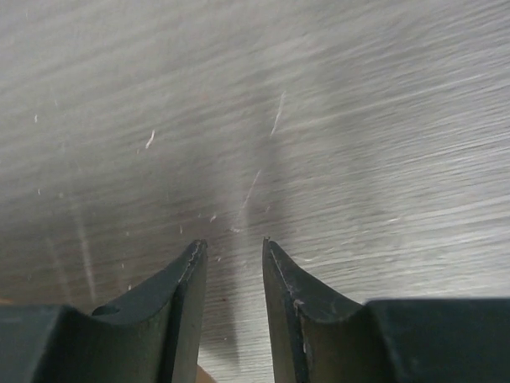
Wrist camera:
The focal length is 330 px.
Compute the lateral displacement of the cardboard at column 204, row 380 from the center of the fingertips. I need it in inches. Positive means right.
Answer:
-0.8
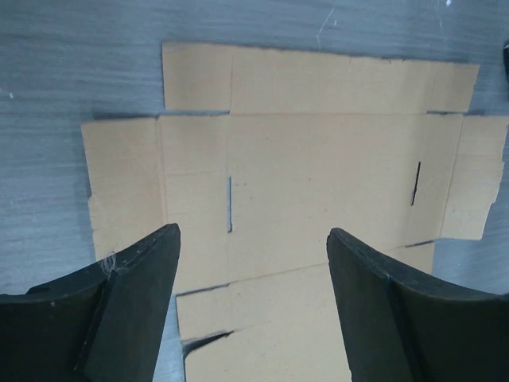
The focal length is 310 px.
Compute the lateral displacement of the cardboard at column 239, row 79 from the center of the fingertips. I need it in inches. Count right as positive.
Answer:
-0.5
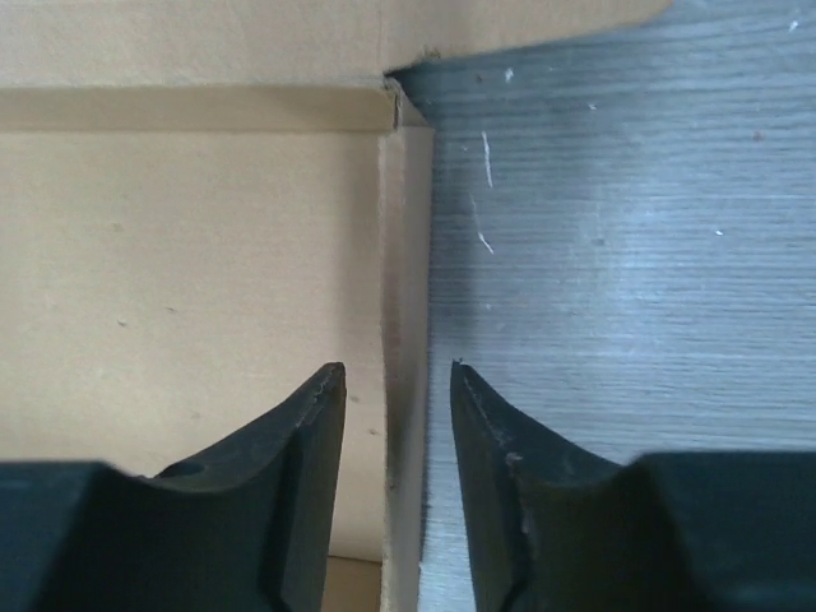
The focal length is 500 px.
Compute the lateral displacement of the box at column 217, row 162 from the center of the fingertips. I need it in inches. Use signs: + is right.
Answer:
-2.4
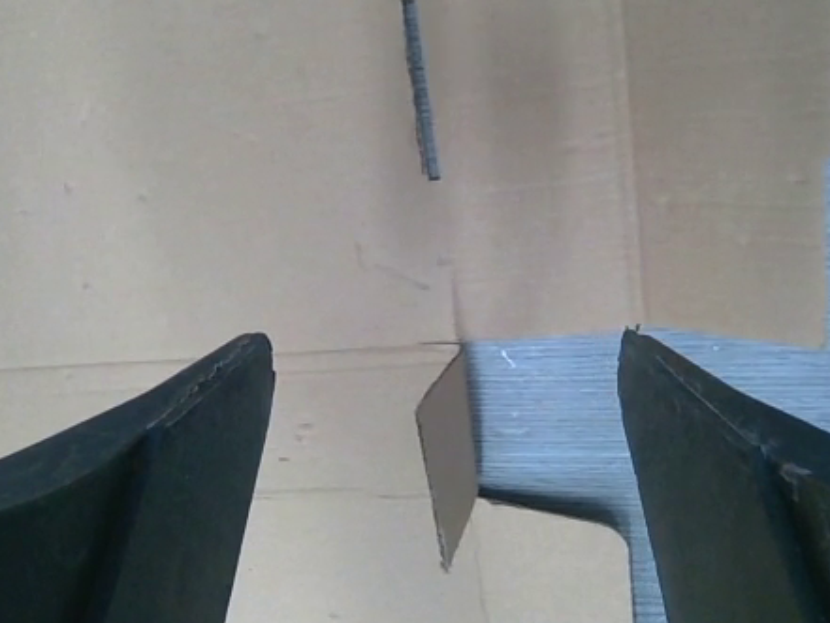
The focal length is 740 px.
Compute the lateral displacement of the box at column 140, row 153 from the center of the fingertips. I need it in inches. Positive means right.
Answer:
-4.3
